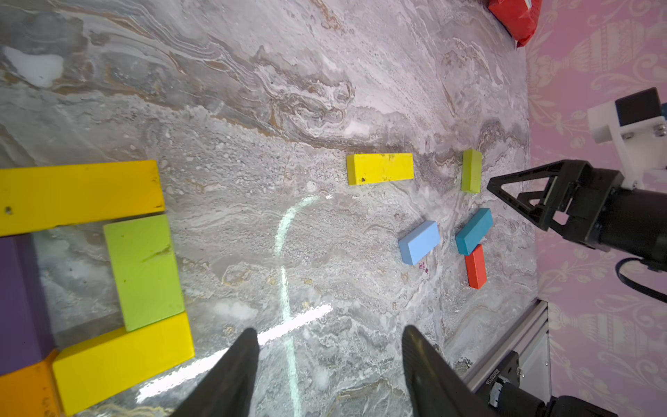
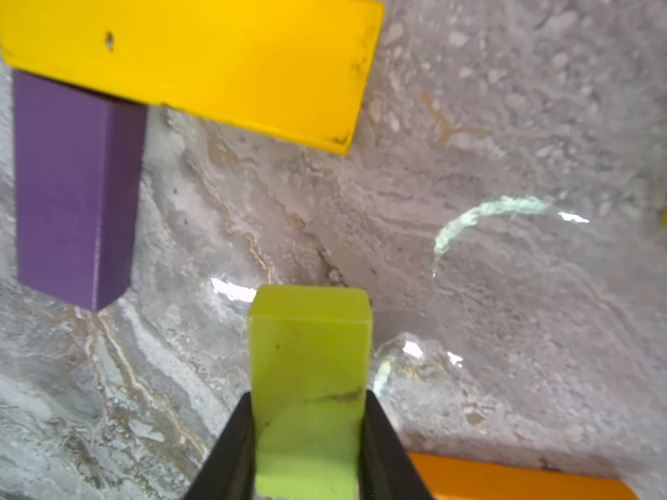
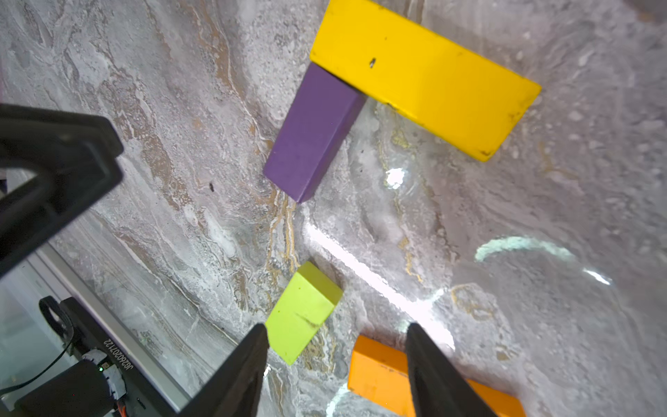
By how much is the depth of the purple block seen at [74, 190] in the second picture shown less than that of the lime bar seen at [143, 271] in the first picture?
5.5 cm
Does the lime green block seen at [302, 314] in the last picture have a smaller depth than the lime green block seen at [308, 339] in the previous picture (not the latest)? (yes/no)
No
